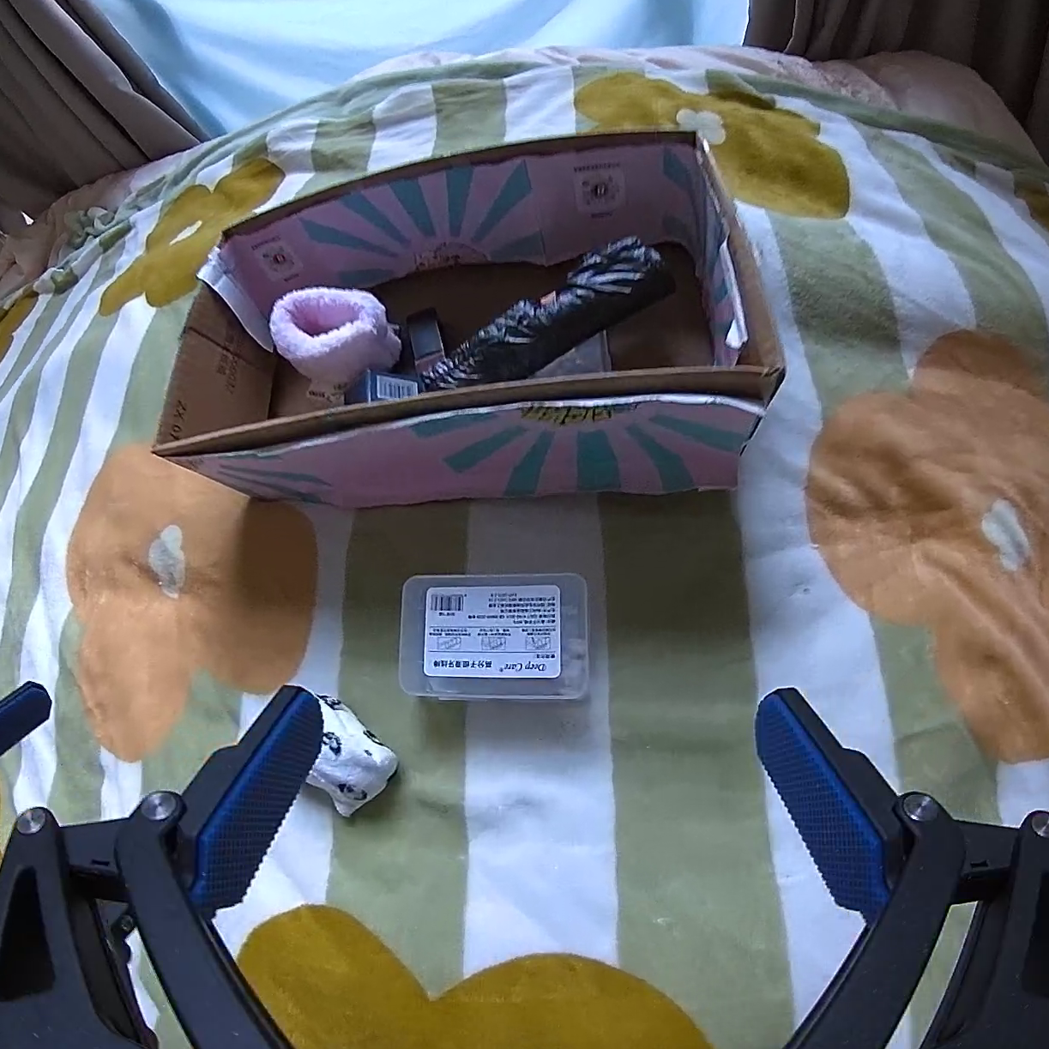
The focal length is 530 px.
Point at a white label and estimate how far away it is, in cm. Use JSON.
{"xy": [497, 636], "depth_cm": 23.1}
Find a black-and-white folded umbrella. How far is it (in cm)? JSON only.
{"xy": [559, 318], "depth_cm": 25.6}
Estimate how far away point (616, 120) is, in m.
0.355
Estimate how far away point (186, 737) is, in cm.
25.2
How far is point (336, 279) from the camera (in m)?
0.321
